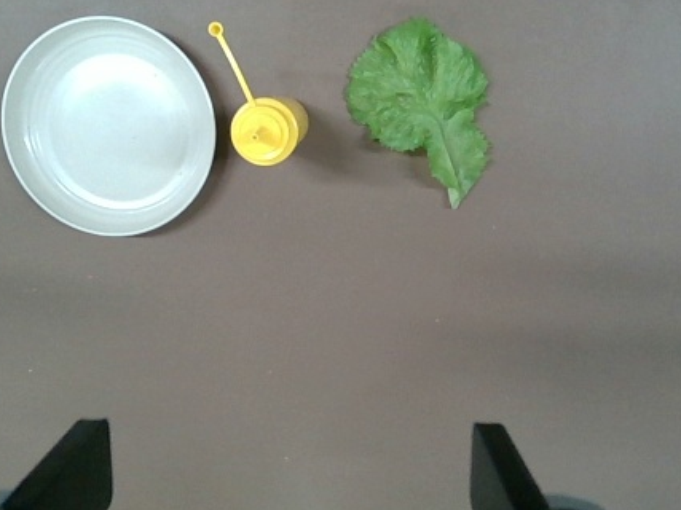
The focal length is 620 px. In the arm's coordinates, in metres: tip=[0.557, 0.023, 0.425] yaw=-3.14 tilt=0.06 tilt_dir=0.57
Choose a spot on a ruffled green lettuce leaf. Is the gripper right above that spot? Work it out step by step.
Ruffled green lettuce leaf: at (423, 104)
Where the gripper would land: (346, 208)
Gap right in the image ~ 0.070 m
Gap up in the image ~ 0.096 m
Image right, in the arm's axes = (cos(yaw), sin(yaw)) = (cos(-3.14), sin(-3.14)) = (-1.000, -0.002)
Image up, in the arm's axes = (-sin(yaw), cos(yaw)) = (0.002, -1.000)
Move = gap right * image right + gap up * image up = 0.070 * (-1.000, -0.002) + 0.096 * (0.002, -1.000) = (-0.070, -0.096) m
New position = tip + move = (0.557, 0.023) + (-0.070, -0.096) = (0.487, -0.073) m
Distance to move = sqrt((-0.070)**2 + (-0.096)**2) = 0.119 m
Lined up (within 0.02 m)? 0.119 >= 0.02, so no
